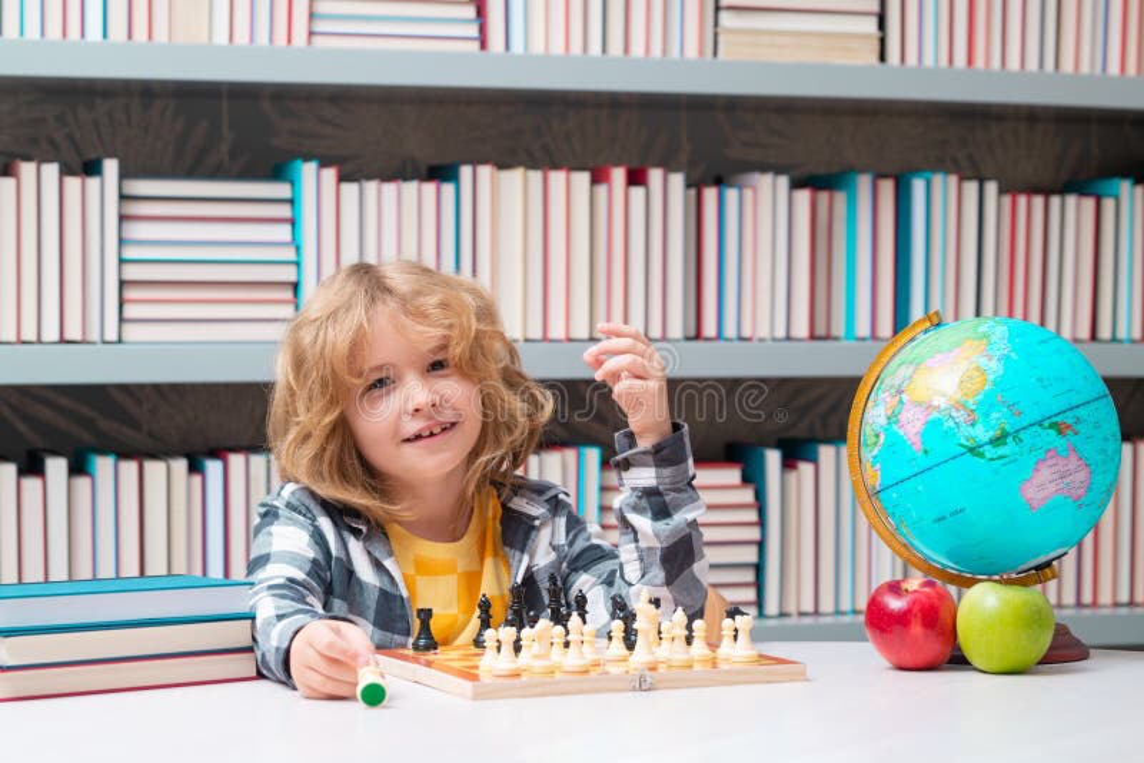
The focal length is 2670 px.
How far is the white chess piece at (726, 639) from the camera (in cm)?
237.0
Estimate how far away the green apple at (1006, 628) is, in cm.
236.6
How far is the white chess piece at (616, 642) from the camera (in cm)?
234.1
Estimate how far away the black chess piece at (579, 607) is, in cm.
241.4
